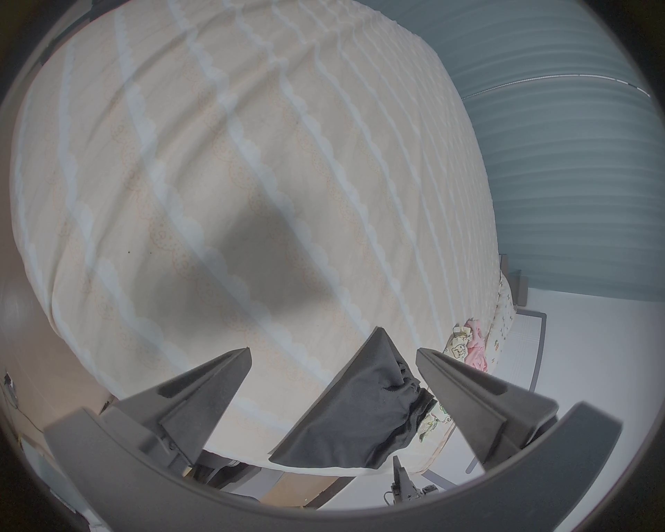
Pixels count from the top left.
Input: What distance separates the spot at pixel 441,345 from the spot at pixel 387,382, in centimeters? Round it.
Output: 25 centimeters
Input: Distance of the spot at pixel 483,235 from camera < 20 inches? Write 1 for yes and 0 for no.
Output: 0
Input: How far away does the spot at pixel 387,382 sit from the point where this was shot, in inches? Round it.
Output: 9 inches
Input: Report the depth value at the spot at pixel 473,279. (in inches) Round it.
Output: 21 inches
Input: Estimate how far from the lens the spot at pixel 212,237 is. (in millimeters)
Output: 118 millimeters
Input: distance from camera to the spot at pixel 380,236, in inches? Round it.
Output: 9 inches
